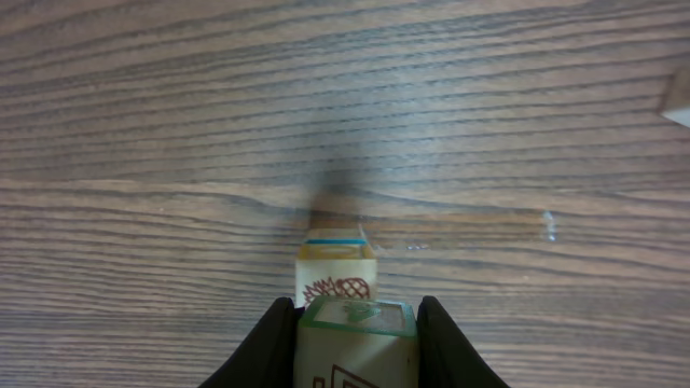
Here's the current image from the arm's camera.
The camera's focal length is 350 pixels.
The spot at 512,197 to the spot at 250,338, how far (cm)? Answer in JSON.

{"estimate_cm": 16}

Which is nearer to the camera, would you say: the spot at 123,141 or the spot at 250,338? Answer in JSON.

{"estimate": "spot at 250,338"}

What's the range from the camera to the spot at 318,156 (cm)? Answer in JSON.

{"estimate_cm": 19}

